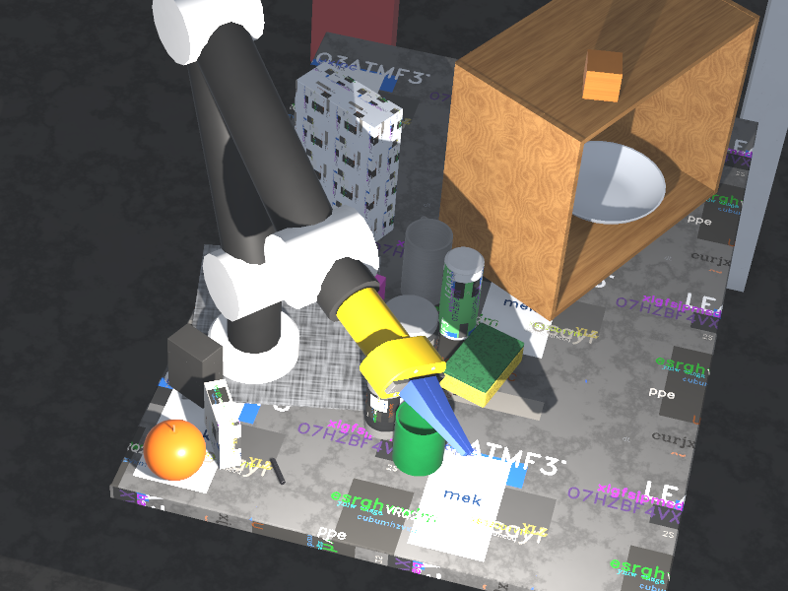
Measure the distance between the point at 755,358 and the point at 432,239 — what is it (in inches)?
52.08

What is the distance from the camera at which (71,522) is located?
3390mm

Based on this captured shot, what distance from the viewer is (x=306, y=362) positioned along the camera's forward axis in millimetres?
2565

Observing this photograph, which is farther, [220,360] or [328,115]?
[328,115]

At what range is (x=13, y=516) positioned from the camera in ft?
11.126

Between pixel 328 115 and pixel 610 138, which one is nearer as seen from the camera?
pixel 328 115

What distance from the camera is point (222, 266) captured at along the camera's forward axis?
2.415 metres

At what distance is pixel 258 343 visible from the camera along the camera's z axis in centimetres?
251.0

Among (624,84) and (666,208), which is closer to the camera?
(624,84)

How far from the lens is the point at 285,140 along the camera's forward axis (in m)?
2.232

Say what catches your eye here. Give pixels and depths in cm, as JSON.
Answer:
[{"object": "mug", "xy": [416, 443], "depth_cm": 239.7}, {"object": "sponge", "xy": [482, 364], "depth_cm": 253.7}]

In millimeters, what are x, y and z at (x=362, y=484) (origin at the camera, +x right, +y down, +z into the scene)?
(-39, 239, 2427)

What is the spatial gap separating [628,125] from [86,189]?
58.40 inches

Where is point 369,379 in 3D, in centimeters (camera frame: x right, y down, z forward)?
(-2.7, 9.5, 214.6)

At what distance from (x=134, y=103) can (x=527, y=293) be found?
1780 millimetres

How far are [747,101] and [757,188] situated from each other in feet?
0.688

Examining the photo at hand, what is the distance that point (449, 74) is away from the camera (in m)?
3.024

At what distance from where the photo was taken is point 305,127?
2.675 meters
